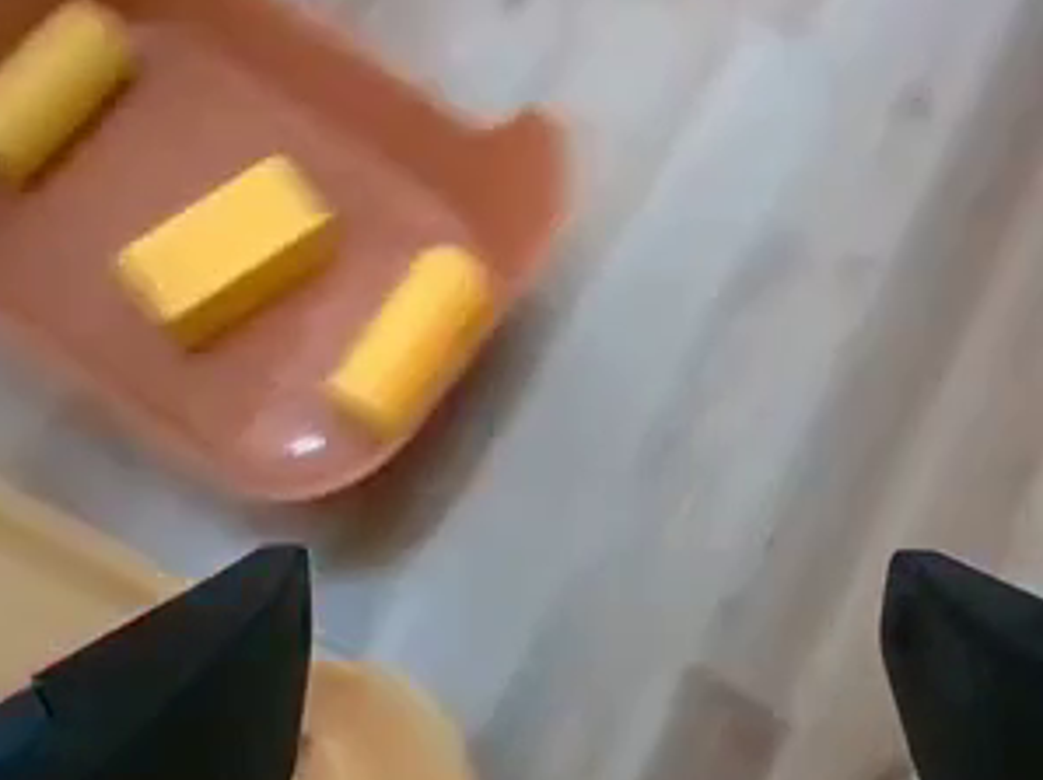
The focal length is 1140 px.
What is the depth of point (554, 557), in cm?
37.3
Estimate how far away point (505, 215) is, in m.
0.372
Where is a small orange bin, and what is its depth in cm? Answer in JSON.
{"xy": [257, 85], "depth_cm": 39.9}
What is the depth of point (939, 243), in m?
0.419
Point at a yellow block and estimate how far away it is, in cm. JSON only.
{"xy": [250, 239], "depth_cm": 36.0}
